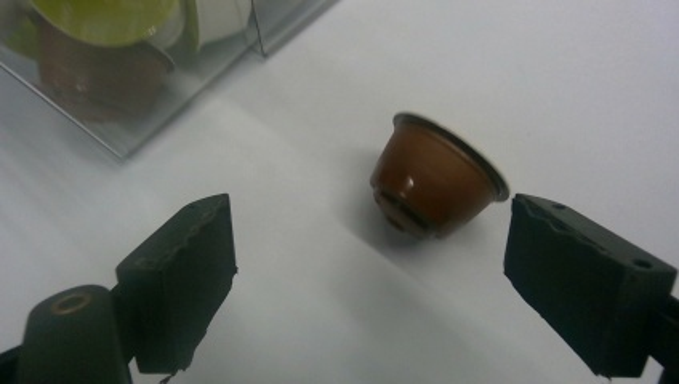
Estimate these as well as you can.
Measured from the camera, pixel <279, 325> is 5.3 inches away.
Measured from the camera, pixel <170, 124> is 6.8 inches away.
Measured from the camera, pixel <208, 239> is 3.1 inches away.
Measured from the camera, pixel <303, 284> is 5.6 inches away.
